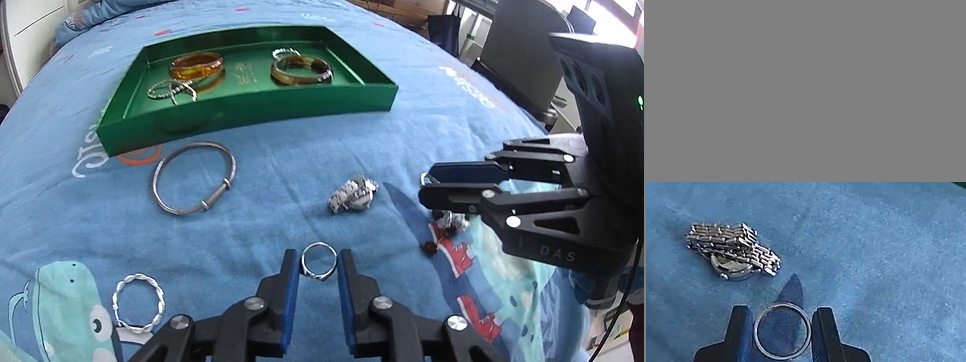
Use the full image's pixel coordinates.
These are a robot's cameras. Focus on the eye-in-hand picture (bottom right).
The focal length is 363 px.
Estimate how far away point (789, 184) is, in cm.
18.3
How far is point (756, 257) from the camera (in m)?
0.154
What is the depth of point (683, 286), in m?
0.156
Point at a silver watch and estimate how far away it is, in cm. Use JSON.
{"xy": [733, 253], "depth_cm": 15.5}
